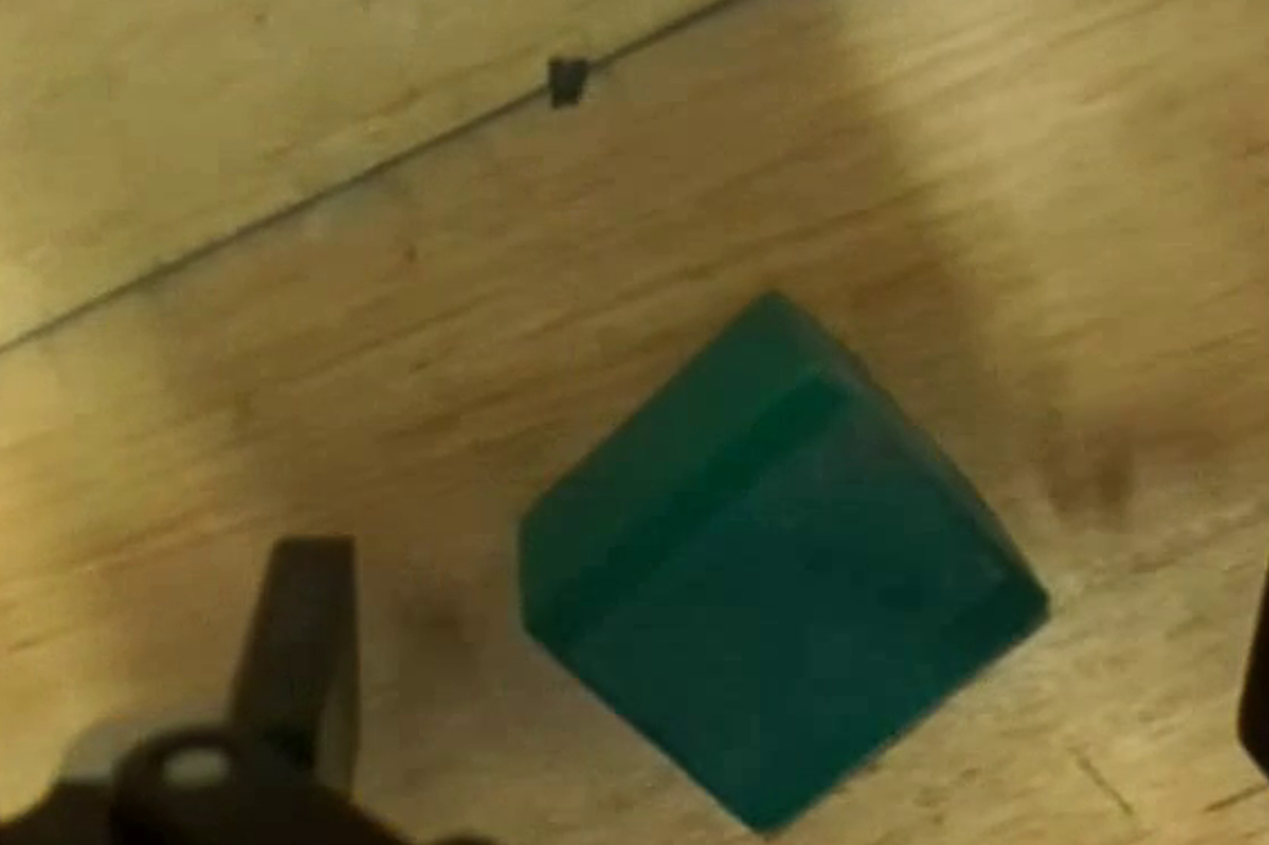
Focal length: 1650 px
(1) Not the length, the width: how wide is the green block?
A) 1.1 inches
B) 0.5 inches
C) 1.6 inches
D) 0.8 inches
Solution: C)
